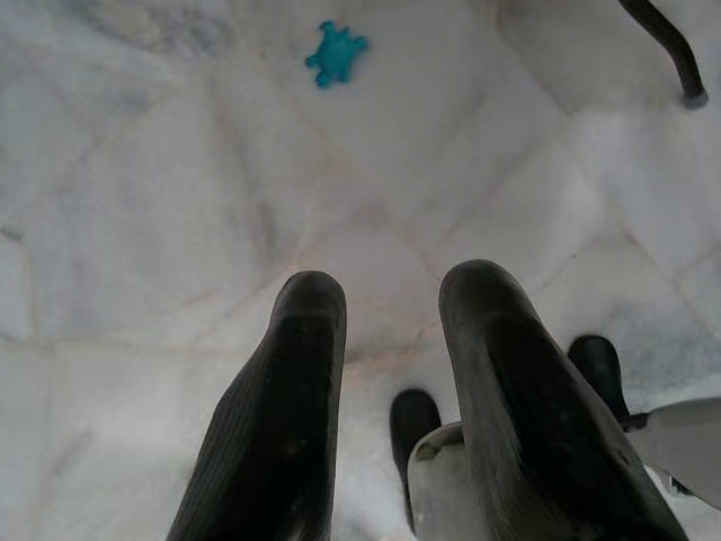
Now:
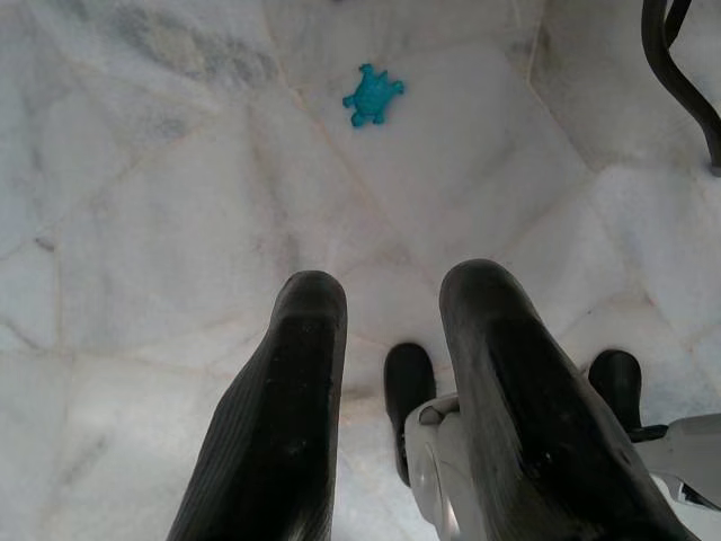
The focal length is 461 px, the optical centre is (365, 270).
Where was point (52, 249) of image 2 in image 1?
[18, 238]
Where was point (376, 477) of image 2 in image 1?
[371, 441]
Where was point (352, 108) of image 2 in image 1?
[316, 68]
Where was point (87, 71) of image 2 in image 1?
[38, 51]
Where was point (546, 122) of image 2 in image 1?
[516, 67]
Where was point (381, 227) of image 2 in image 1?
[355, 187]
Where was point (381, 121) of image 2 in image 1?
[347, 79]
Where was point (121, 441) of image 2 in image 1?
[108, 428]
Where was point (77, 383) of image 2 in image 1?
[57, 374]
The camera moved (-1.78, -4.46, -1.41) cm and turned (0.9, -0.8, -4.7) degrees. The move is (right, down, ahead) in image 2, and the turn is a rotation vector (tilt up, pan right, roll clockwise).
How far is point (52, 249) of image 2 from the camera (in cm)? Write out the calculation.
In image 1: (18, 238)
Lens distortion: small
With the camera's turn undone = (18, 238) rotated by (-0.9, 0.8, 4.7) degrees = (32, 218)
Shift in y = 218 - 249 = -31 px
Pixels from centre = 218 - 270 = -52 px
Depth = (focal length * move down - pixels from centre * move ahead) / shift = (461 * (-4.46) - (-52) * (-1.41)) / (-31) = (-2056.06 - 73.32) / (-31) = -2129.38 / (-31) = 68.7 cm
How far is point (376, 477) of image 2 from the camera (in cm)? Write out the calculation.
In image 1: (371, 441)
Lens distortion: small
With the camera's turn undone = (371, 441) rotated by (-0.9, 0.8, 4.7) degrees = (363, 449)
Shift in y = 449 - 477 = -28 px
Pixels from centre = 449 - 270 = 179 px
Depth = (focal length * move down - pixels from centre * move ahead) / shift = (461 * (-4.46) - 179 * (-1.41)) / (-28) = (-2056.06 - (-252.39)) / (-28) = -1803.67 / (-28) = 64.4 cm
